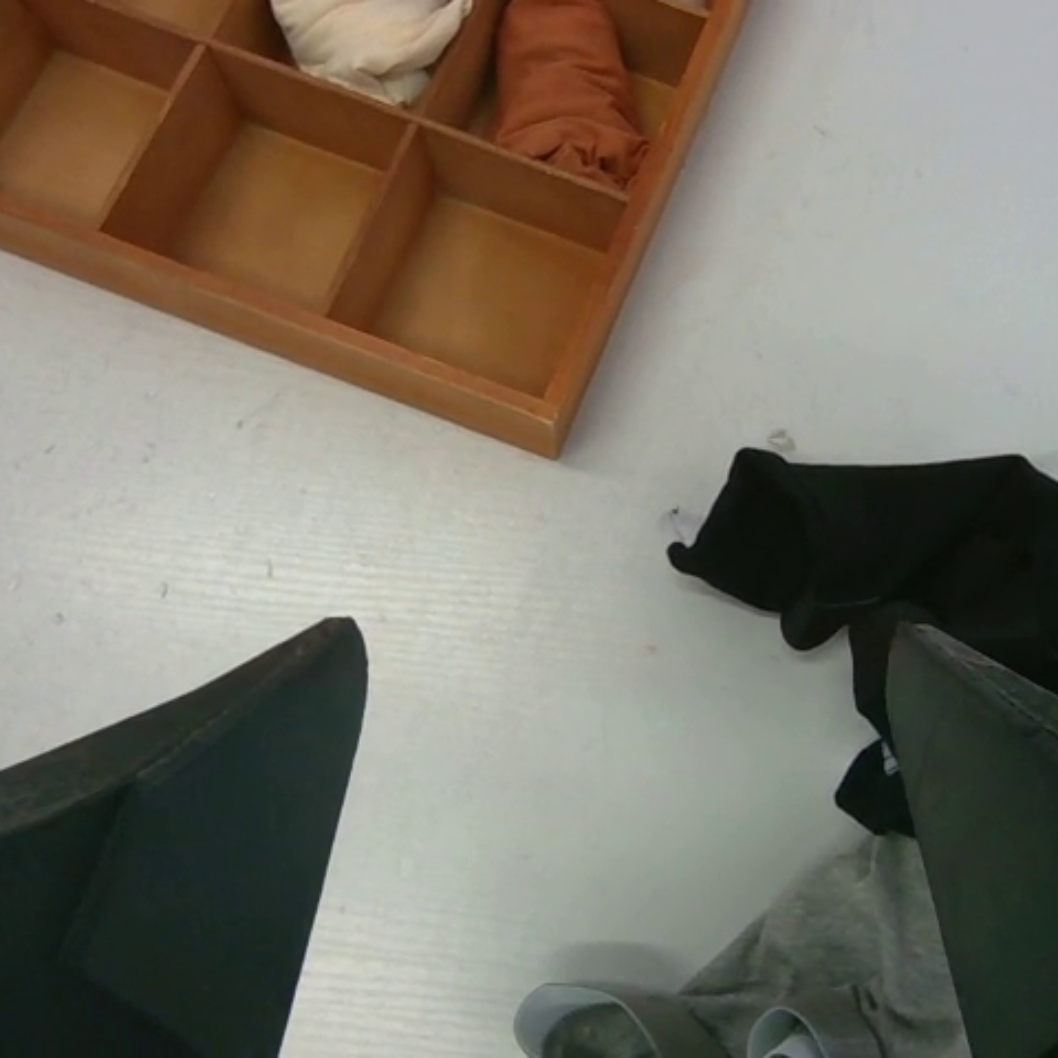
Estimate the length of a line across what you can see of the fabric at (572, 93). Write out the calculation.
Actual span ~ 5.1 cm
Edges: (499, 93), (631, 93)
Apparent span = 631 - 499 = 132 px
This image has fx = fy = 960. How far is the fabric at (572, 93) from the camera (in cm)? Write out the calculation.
Distance = focal length * actual span / apparent span = 960 * 5.1 / 132 = 37.1 cm
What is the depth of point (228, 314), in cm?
34.8
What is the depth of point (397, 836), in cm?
34.0
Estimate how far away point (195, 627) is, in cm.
35.0
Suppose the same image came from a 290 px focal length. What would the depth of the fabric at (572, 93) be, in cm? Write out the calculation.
Distance = focal length * actual span / apparent span = 290 * 5.1 / 132 = 11.2 cm
